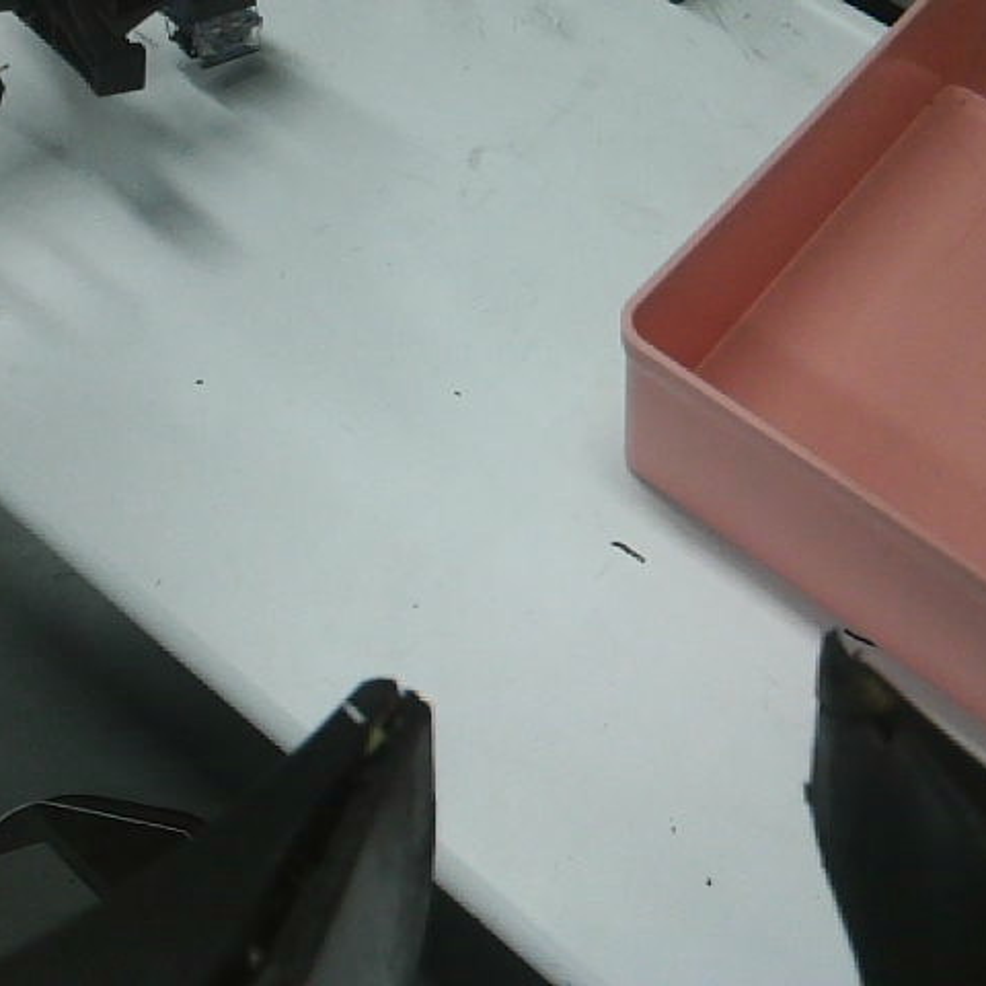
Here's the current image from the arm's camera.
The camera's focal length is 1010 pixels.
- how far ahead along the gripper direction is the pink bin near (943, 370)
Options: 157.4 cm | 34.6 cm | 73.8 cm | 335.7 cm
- 34.6 cm
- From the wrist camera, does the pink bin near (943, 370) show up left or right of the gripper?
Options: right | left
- right
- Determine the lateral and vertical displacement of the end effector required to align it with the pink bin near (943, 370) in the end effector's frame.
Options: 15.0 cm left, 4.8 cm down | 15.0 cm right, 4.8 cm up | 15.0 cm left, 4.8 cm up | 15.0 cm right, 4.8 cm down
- 15.0 cm right, 4.8 cm down
